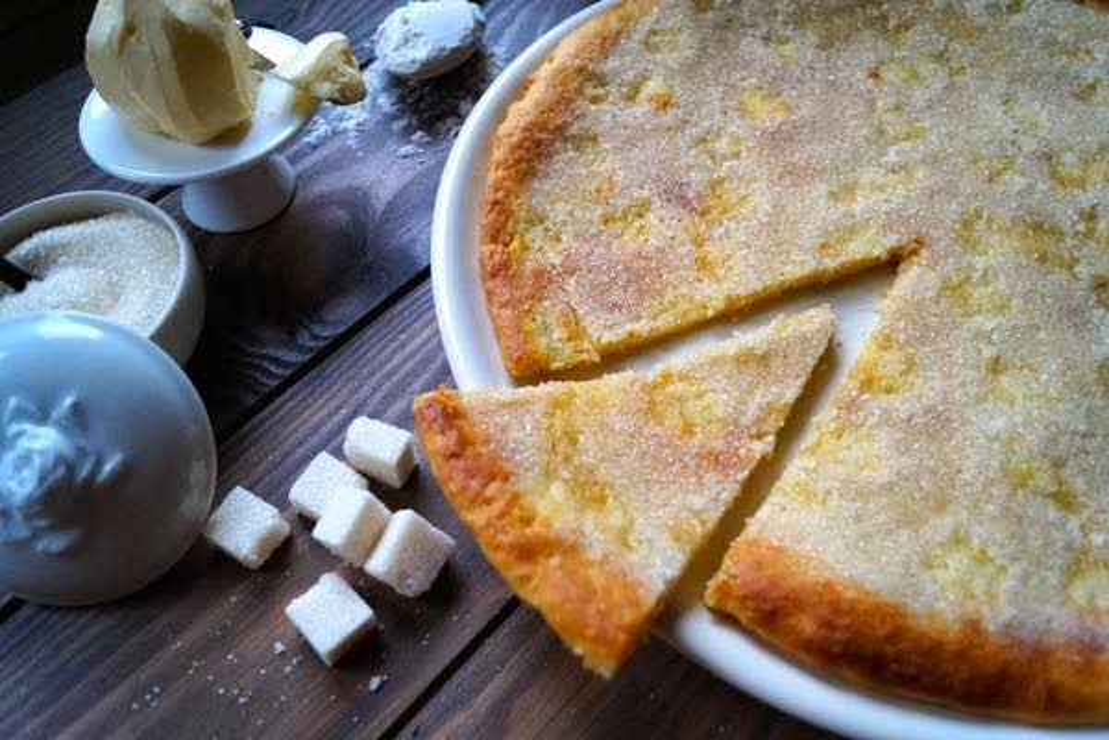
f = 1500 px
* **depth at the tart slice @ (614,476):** 16 inches
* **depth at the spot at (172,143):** 19 inches
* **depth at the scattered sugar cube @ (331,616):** 16 inches
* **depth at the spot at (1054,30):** 19 inches
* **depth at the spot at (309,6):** 24 inches
